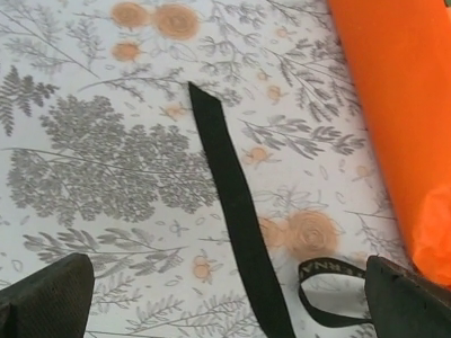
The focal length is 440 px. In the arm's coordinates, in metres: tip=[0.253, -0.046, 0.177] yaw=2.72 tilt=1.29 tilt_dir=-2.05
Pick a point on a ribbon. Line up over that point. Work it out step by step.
Ribbon: pixel (235, 207)
Where the gripper would land: (175, 333)
Offset right in the picture ≈ 0.039 m
Offset up in the picture ≈ 0.093 m
Picture right, in the arm's axes = (cos(yaw), sin(yaw)) = (cos(2.72), sin(2.72)) = (-0.912, 0.409)
Picture up, in the arm's axes = (-sin(yaw), cos(yaw)) = (-0.409, -0.912)
Move = offset right × picture right + offset up × picture up = 0.039 × (-0.912, 0.409) + 0.093 × (-0.409, -0.912) = (-0.074, -0.069) m
Goal = tip + move = (0.253, -0.046) + (-0.074, -0.069) = (0.179, -0.115) m
Distance to move = √((-0.074)² + (-0.069)²) = 0.101 m
Lined up before moving (within 0.02 m)? 0.101 ≥ 0.02, so no
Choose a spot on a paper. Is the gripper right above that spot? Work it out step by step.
Paper: pixel (431, 117)
Where the gripper would land: (175, 333)
Offset right in the picture ≈ 0.179 m
Offset up in the picture ≈ 0.157 m
Picture right, in the arm's axes = (cos(yaw), sin(yaw)) = (cos(2.72), sin(2.72)) = (-0.912, 0.409)
Picture up, in the arm's axes = (-sin(yaw), cos(yaw)) = (-0.409, -0.912)
Move = offset right × picture right + offset up × picture up = 0.179 × (-0.912, 0.409) + 0.157 × (-0.409, -0.912) = (-0.227, -0.070) m
Goal = tip + move = (0.253, -0.046) + (-0.227, -0.070) = (0.026, -0.116) m
Distance to move = √((-0.227)² + (-0.070)²) = 0.238 m
Lined up (within 0.02 m)? 0.238 ≥ 0.02, so no
